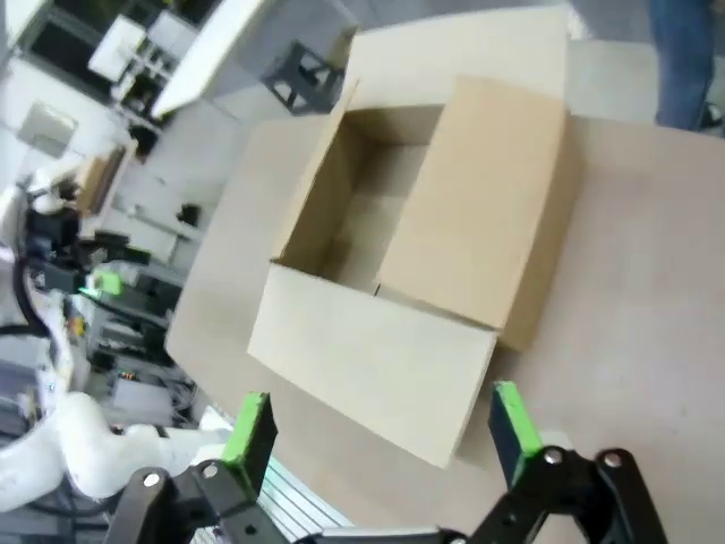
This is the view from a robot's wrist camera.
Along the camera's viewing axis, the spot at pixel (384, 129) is 23 inches out.
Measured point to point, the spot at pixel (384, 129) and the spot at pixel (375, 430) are 17 inches apart.
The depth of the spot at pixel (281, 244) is 22 inches.
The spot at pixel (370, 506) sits 18 inches from the camera.
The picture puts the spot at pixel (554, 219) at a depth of 15 inches.
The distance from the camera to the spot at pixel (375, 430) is 15 inches.
